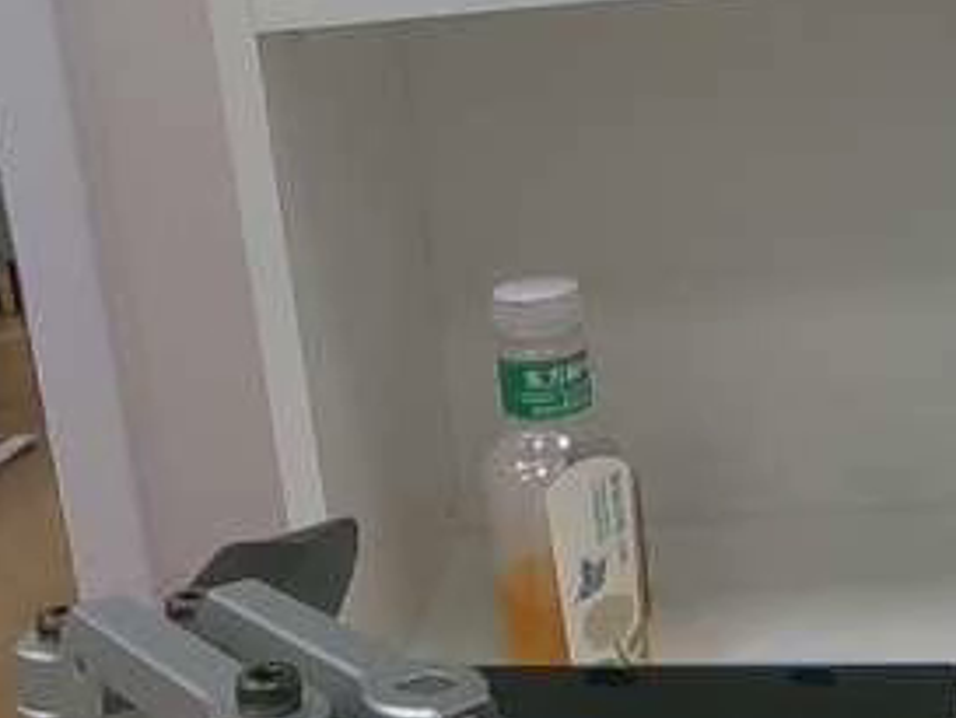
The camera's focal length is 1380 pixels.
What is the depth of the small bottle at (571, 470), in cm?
62.1
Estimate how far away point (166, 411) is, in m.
0.871
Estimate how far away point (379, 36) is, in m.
0.755
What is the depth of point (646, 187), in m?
0.805
